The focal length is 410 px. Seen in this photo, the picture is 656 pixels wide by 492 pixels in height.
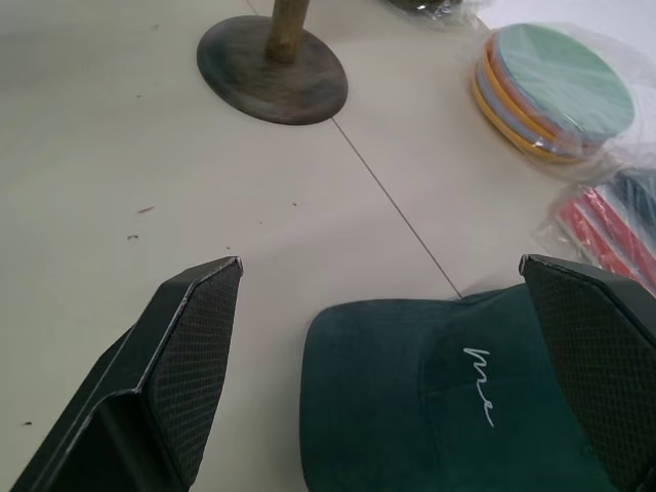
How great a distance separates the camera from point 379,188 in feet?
1.277

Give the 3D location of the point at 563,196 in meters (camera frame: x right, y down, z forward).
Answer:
(0.285, -0.058, 0.476)

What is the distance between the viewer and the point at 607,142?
0.487 m

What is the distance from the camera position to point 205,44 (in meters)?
0.389

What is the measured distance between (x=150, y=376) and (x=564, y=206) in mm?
486

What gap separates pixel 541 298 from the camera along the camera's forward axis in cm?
9.5

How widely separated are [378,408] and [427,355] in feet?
0.165

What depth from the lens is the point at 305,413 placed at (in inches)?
9.70

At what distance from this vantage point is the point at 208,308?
0.080 metres

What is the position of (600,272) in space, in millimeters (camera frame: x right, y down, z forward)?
(56, 5, 80)

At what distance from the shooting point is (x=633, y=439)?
0.214 ft

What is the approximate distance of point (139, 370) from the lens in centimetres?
5.9

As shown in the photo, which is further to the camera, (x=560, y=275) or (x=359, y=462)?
(x=359, y=462)

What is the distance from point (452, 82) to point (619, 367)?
1.757 feet

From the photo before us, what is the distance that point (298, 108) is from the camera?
0.391 meters

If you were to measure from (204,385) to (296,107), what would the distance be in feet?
1.160

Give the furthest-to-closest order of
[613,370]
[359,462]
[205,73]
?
[205,73]
[359,462]
[613,370]

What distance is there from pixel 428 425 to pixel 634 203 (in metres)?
0.351

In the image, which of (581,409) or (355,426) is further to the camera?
(355,426)

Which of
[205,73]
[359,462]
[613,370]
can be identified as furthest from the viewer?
[205,73]

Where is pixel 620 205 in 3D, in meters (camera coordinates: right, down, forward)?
(0.307, -0.041, 0.412)

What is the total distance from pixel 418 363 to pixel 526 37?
0.468 m

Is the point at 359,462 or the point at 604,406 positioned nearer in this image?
the point at 604,406
